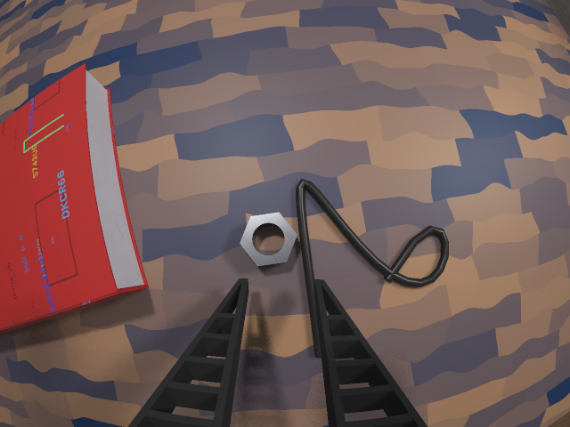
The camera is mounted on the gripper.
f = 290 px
Of the pair the book at [63, 206] and point [534, 246], the one farther out is point [534, 246].
Seen from the camera, the nut at [253, 228] lies at a depth of 14.8cm.
The real-world distance between the book at [63, 206] and the nut at [253, 228] is approximately 10.8cm.
